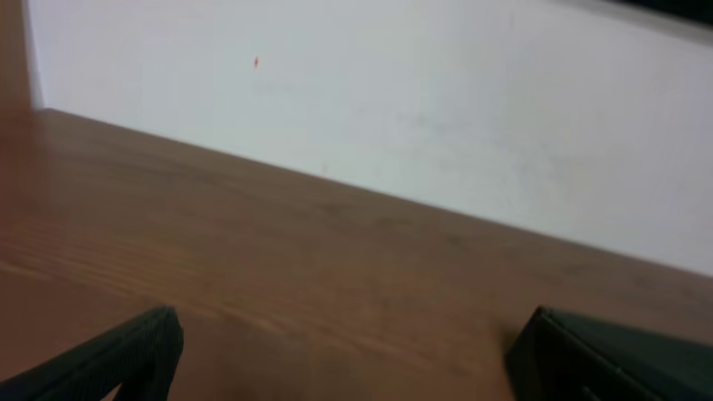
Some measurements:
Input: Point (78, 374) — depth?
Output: 62 millimetres
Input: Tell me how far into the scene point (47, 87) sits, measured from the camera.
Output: 616 millimetres
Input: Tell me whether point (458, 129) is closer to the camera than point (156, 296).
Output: No
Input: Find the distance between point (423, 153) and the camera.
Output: 606 millimetres
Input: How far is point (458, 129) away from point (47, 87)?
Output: 702 millimetres
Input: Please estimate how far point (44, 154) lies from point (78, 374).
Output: 603 millimetres
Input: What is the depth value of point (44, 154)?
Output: 506 millimetres
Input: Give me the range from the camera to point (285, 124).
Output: 606 millimetres
